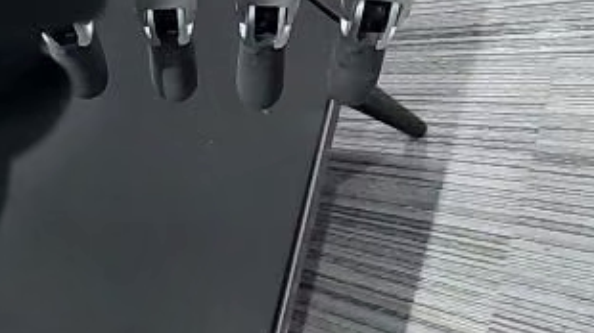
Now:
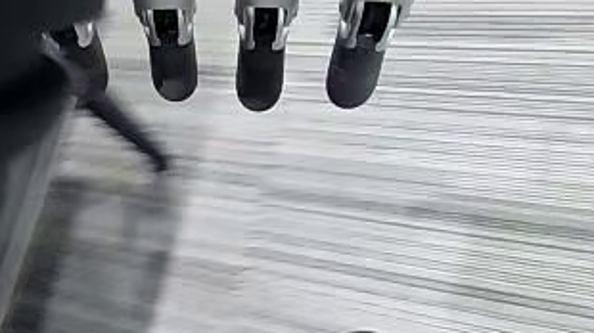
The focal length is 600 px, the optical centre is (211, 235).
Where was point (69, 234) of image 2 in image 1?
[332, 203]
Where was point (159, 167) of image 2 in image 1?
[411, 137]
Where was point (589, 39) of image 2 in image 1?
out of view
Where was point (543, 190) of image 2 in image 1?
out of view
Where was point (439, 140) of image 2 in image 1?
out of view
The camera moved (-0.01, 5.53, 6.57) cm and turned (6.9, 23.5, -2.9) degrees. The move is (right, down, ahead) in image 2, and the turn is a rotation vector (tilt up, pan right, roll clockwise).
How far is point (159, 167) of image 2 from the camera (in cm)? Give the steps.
In image 1: (411, 137)
Lens distortion: small
With the camera's turn undone = (411, 137) rotated by (-6.9, -23.5, 2.9) degrees = (159, 218)
Shift in y = 218 − 167 = 51 px
Pixels from centre = 218 − 235 = -17 px
Depth = (focal length × move down − pixels from centre × move ahead) ÷ shift = (600 × 5.53 − (-17) × 6.57) ÷ 51 = (3318 − (-111.69)) ÷ 51 = 3429.69 ÷ 51 = 67.2 cm
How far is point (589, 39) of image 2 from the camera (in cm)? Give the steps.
In image 1: out of view, so can't triangulate
Depth by eye ≈ 55.6 cm
